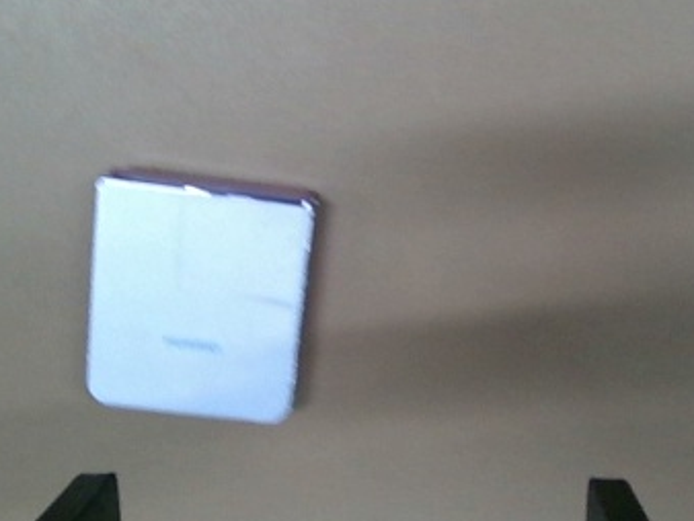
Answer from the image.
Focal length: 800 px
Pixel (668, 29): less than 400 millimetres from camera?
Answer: yes
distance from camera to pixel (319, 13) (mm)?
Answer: around 270 millimetres
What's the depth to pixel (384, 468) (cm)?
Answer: around 31.7 centimetres
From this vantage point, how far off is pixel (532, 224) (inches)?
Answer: around 11.2 inches
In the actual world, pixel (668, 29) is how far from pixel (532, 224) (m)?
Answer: around 0.082 metres
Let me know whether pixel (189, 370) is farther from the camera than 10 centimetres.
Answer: yes
